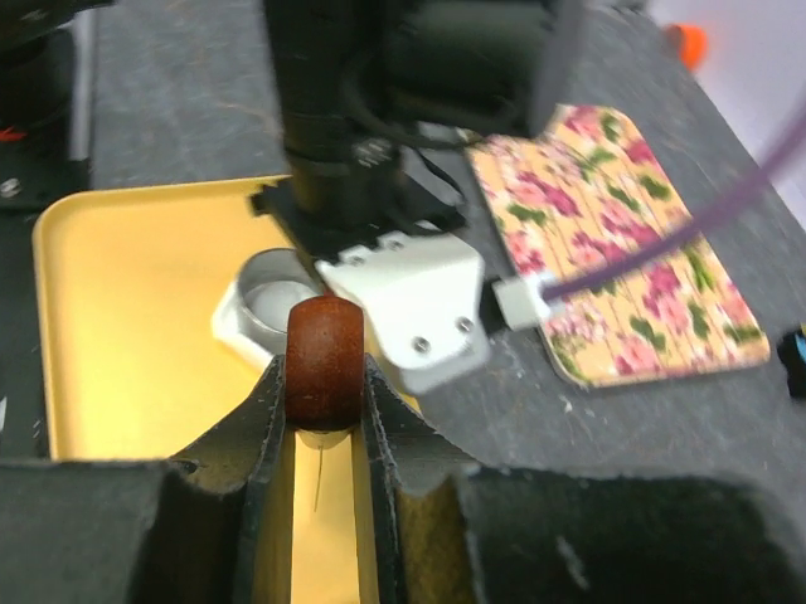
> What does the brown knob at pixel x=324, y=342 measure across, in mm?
That'd be about 16 millimetres.
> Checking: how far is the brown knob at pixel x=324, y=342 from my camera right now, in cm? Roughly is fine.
Depth: 10 centimetres.
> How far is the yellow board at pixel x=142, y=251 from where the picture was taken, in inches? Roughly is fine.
Close to 15 inches.
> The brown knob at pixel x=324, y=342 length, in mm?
26 millimetres.
